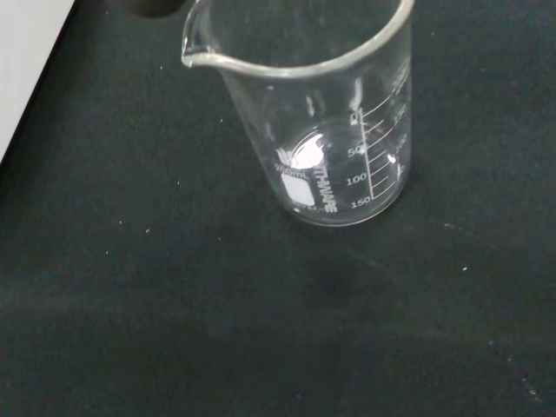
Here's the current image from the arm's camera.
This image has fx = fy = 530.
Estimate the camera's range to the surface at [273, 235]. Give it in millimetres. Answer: ~232 millimetres
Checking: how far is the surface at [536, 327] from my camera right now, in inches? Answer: ~7.6 inches
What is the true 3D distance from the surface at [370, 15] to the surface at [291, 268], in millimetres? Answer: ~103 millimetres
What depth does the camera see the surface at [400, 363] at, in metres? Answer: ~0.195 metres
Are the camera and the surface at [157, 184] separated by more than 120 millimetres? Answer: Yes
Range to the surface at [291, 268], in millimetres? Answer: ~223 millimetres
